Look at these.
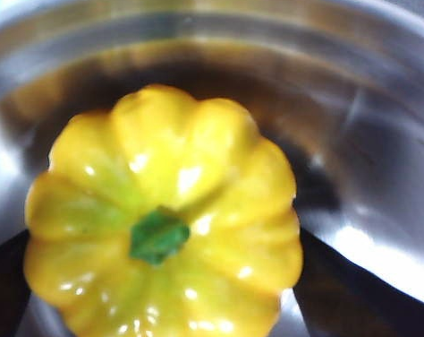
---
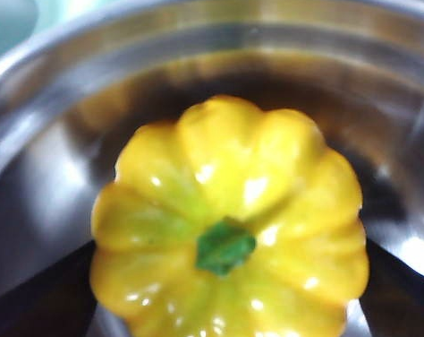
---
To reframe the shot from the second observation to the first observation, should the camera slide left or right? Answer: Right.
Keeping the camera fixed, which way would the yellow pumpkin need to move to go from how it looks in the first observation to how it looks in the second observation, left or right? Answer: Right.
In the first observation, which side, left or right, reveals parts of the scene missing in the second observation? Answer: Right.
